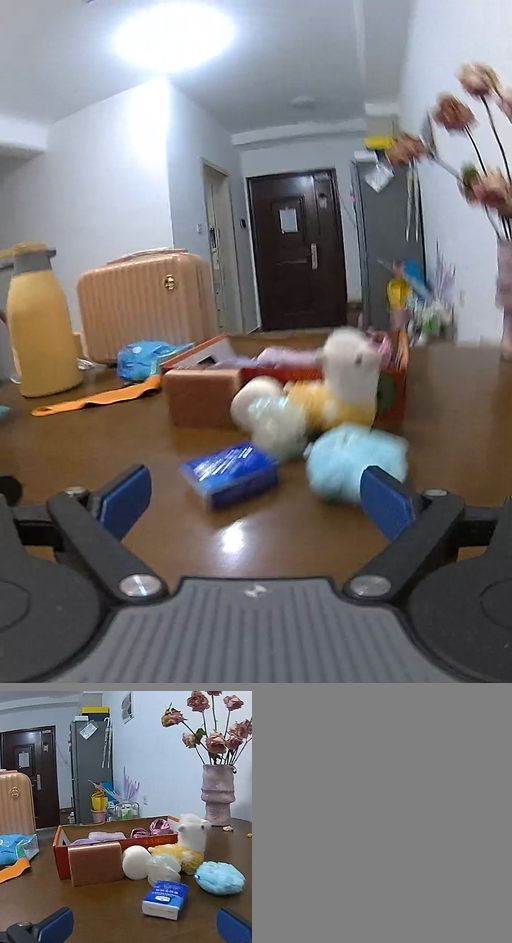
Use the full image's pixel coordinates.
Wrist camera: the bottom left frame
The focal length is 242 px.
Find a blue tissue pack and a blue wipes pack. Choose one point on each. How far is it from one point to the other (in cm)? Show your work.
Blue tissue pack: pixel (165, 900), depth ≈ 32.5 cm
Blue wipes pack: pixel (12, 850), depth ≈ 54.0 cm
Difference in the image plane ≈ 36.9 cm
Depth difference = 54.0 − 32.5 = 21.5 cm
Straight-line distance = √(difference in the image plane² + depth difference²) = √(36.9² + 21.5²) = 42.7 cm
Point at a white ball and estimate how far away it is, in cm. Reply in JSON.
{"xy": [136, 861], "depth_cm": 43.7}
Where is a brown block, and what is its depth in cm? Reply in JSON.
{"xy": [97, 868], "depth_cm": 43.1}
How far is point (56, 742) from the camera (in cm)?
421.9
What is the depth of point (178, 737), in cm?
148.0
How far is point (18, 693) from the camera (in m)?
3.138
